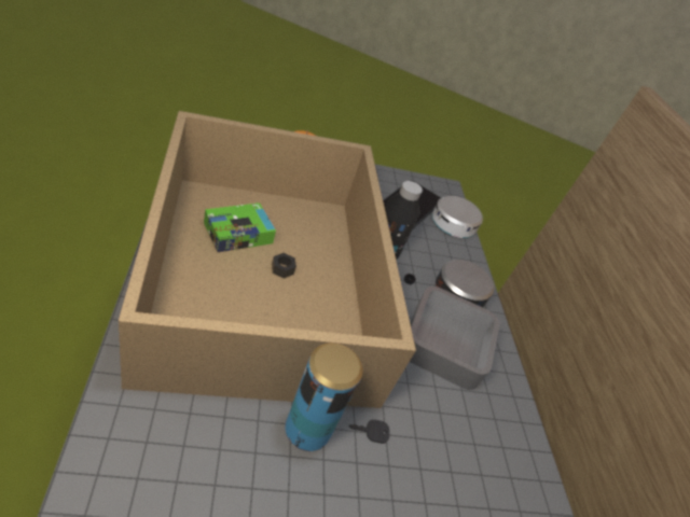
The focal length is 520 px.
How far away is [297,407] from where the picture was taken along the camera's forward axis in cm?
53.3

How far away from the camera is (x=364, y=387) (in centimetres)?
59.8

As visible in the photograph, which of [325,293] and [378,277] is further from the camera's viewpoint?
[325,293]

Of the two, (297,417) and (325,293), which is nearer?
(297,417)

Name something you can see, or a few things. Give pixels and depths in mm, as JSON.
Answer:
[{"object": "tray", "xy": [454, 337], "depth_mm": 749}, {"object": "box", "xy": [238, 226], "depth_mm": 752}, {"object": "can", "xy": [466, 281], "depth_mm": 794}]

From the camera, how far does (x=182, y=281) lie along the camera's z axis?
688 mm

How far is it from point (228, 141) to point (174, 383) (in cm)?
39.5

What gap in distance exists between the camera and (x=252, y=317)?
677 mm

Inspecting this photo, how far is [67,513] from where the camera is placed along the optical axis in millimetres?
464

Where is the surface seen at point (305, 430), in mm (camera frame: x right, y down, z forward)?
(-41, 178, 538)

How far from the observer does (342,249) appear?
2.694 feet

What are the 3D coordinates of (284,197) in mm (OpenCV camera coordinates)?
(-103, -103, 877)

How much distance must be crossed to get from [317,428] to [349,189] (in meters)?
0.457

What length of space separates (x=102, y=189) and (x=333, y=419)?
75.19 inches

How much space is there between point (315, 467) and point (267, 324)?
194mm

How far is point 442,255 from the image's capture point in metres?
0.882

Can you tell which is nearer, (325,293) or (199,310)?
(199,310)

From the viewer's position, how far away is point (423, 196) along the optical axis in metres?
0.982
